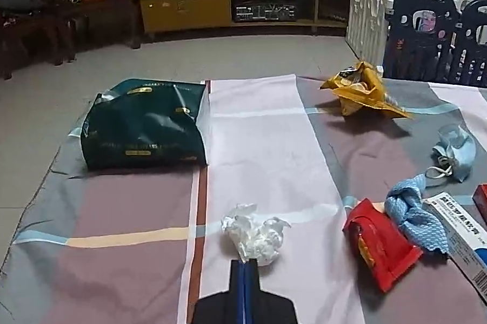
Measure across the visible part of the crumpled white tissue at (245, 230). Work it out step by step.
True span ≈ 5.9 cm
Edge pixels: (221, 218), (280, 248)
Apparent span = √((280 − 221)² + (248 − 218)²) = 66 px
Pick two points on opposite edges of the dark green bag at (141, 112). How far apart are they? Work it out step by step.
True span ≈ 10.8 cm
Edge pixels: (140, 78), (144, 168)
Apparent span = √((144 − 140)² + (168 − 78)²) = 90 px
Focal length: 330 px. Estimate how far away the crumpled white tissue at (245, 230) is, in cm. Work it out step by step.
Distance from the camera = focal length × true span ÷ apparent span = 330 × 5.9 ÷ 66 = 29.5 cm
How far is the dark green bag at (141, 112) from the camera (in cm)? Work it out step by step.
Distance from the camera = focal length × true span ÷ apparent span = 330 × 10.8 ÷ 90 = 39.6 cm
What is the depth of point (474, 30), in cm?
119.5
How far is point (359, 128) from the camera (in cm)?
43.8
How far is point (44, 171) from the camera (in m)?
1.24
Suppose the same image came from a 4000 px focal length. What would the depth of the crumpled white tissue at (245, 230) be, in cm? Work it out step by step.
Distance from the camera = focal length × true span ÷ apparent span = 4000 × 5.9 ÷ 66 = 357.6 cm
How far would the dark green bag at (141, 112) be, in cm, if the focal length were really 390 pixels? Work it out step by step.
Distance from the camera = focal length × true span ÷ apparent span = 390 × 10.8 ÷ 90 = 46.8 cm
